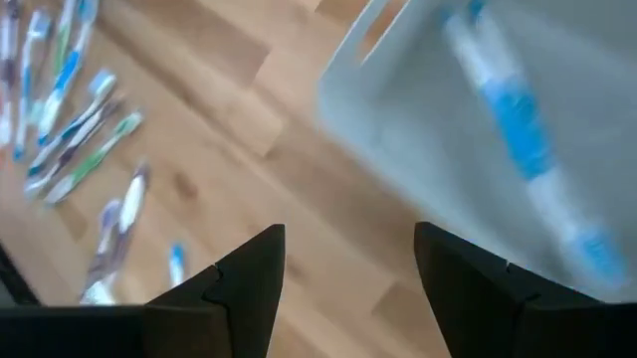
Pointing the fingers straight at the white bin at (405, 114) calls for a shift of 46 mm right and 18 mm up.
You point straight at the blue-and-white toothbrush at (72, 63) after moving 301 mm left and 52 mm up.
Only counting the approach direction, the white bin is forward of the fingertip plane by 131 mm.
